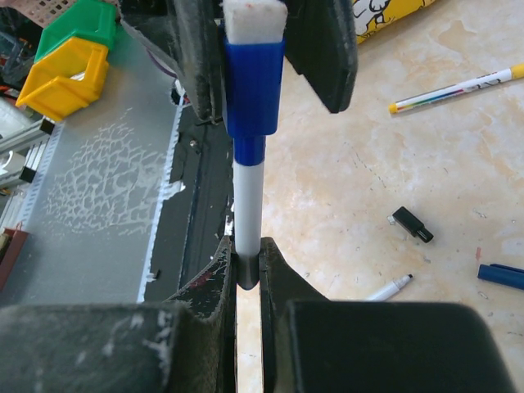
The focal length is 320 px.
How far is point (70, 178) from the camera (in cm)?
58.0
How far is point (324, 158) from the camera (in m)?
0.338
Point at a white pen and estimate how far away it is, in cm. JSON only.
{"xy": [394, 286], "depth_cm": 25.2}
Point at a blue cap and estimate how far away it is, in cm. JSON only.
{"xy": [254, 65], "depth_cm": 6.7}
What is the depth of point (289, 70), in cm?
41.8
